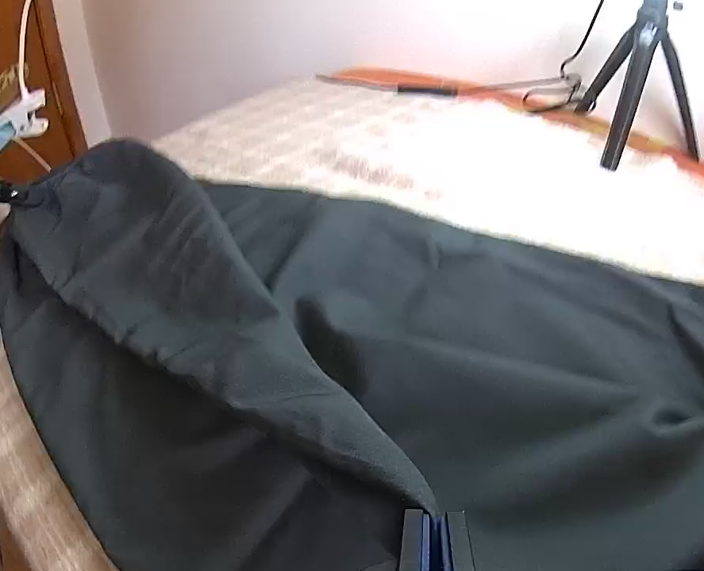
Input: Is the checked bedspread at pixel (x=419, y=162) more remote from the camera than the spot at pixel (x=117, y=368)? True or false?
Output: True.
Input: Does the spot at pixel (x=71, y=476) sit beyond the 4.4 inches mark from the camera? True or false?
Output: True.
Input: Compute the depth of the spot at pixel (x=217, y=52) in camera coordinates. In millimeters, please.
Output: 958 millimeters.
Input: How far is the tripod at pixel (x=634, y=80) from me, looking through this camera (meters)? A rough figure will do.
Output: 0.37 meters.
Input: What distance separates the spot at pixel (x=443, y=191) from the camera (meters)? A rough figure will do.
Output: 0.35 meters.
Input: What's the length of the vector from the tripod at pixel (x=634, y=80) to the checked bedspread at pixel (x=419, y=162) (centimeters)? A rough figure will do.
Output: 22 centimeters.
